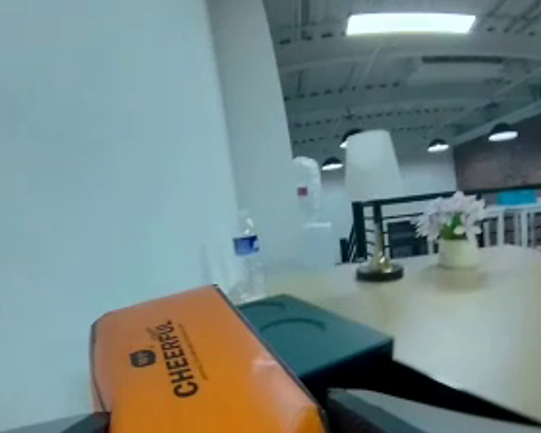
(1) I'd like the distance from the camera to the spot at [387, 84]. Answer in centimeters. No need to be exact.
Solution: 440 centimeters.
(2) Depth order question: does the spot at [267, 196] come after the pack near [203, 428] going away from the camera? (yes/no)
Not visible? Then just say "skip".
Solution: Yes.
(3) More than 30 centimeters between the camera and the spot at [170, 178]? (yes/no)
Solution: Yes.
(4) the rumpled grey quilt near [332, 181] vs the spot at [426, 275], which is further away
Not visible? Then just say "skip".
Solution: skip
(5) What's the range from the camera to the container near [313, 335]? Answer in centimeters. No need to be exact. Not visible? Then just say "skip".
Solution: 31 centimeters.
